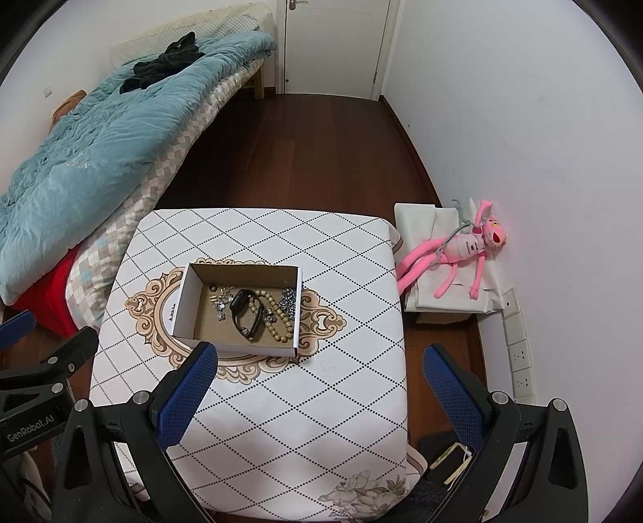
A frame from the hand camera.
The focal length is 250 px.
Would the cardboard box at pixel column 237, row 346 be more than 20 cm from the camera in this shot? Yes
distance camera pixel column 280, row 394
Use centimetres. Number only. 33.0
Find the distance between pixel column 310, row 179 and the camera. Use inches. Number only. 47.0
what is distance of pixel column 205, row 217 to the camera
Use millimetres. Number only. 476
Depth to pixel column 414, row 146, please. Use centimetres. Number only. 132.9
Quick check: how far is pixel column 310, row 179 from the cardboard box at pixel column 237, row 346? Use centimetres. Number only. 105.9
